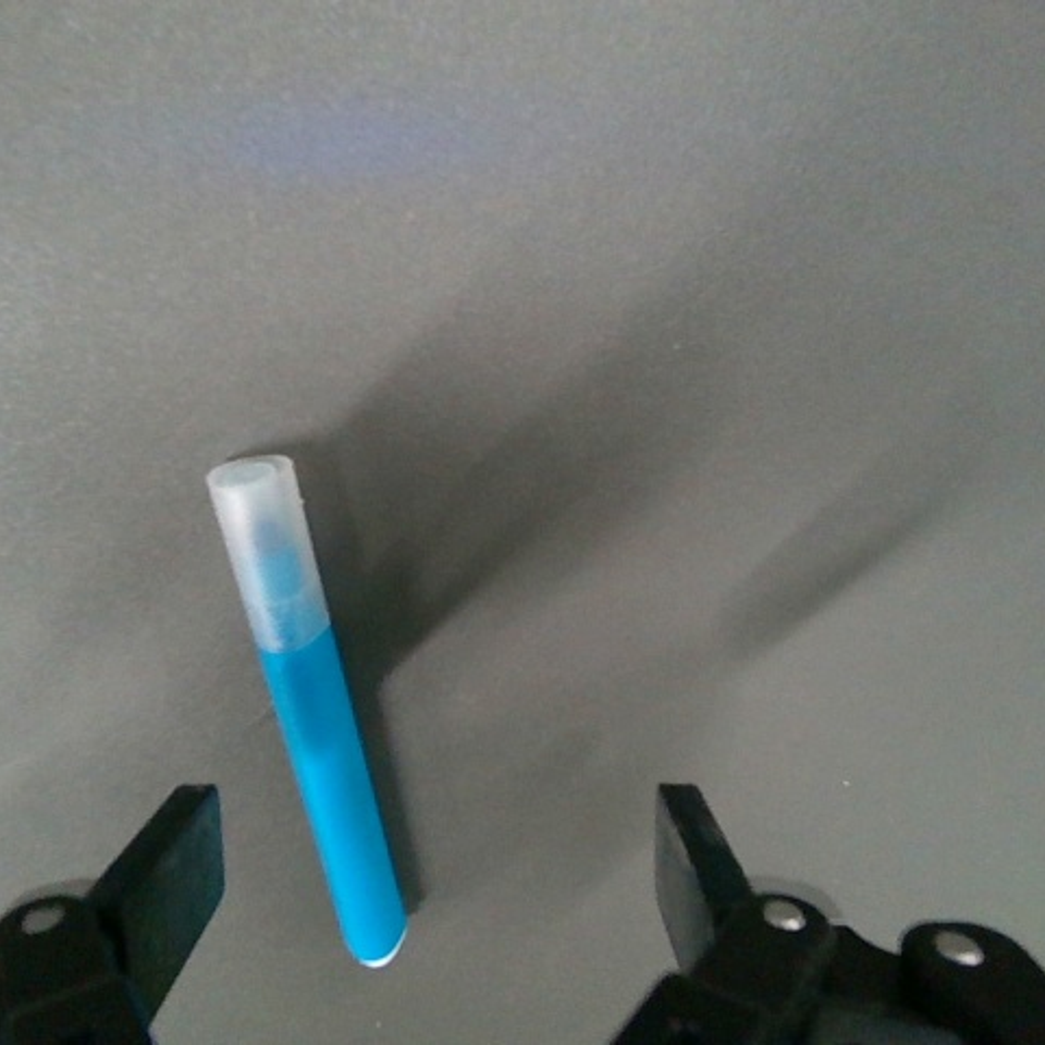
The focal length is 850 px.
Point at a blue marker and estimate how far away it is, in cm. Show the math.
Position in the image: (310, 719)
Edges: (280, 720), (352, 702)
Apparent size = √((352 − 280)² + (720 − 702)²) = 74 px
Actual size ≈ 1.5 cm
Depth = focal length × actual size ÷ apparent size = 850 × 1.5 ÷ 74 = 17.2 cm
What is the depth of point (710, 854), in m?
0.12
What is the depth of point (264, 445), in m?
0.16
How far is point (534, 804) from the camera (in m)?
0.20
